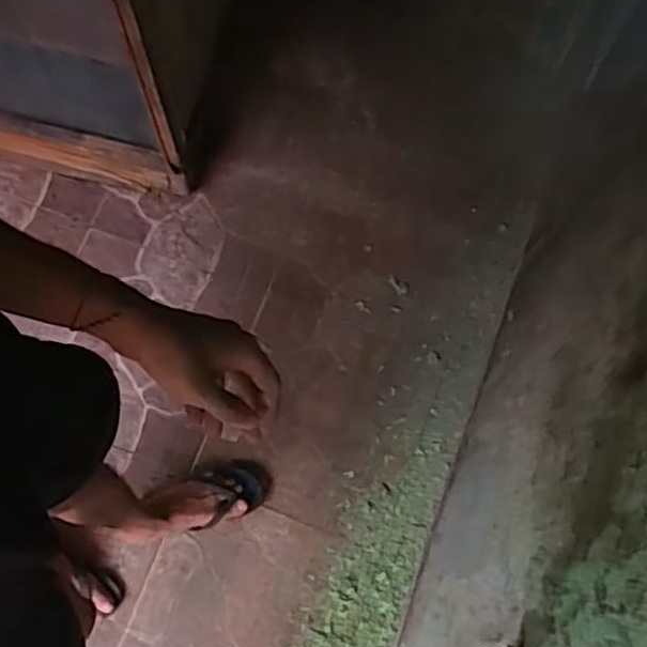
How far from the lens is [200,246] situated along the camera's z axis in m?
1.438

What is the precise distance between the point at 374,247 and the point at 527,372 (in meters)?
0.521

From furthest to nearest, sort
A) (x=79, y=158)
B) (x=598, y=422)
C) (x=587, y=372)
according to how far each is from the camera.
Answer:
(x=79, y=158)
(x=587, y=372)
(x=598, y=422)

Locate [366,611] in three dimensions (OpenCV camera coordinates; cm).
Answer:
(8.0, 53.7, 127.8)

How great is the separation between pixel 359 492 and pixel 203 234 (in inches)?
24.24

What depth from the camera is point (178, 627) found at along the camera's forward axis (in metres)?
1.269

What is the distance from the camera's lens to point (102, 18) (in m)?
0.965

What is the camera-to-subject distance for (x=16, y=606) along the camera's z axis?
548mm

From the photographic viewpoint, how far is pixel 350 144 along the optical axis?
1.564 m

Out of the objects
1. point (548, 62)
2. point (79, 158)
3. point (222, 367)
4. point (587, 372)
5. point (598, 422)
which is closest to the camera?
point (222, 367)

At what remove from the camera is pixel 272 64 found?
5.176ft

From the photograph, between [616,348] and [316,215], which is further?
[316,215]

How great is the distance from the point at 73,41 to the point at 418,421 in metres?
0.897

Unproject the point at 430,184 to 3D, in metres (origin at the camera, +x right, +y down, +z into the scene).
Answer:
(0.233, -0.302, 1.532)

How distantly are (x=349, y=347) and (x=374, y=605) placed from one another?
503 mm

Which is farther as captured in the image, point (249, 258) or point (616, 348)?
point (249, 258)

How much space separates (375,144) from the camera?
5.163 ft

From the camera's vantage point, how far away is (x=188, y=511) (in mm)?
1254

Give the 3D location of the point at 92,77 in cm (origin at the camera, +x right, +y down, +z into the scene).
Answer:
(-37.0, -39.3, 111.8)

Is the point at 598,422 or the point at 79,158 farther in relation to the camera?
the point at 79,158

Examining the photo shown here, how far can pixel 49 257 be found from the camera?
0.448 m

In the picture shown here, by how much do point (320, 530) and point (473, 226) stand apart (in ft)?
2.305

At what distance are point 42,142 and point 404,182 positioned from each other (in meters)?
0.754
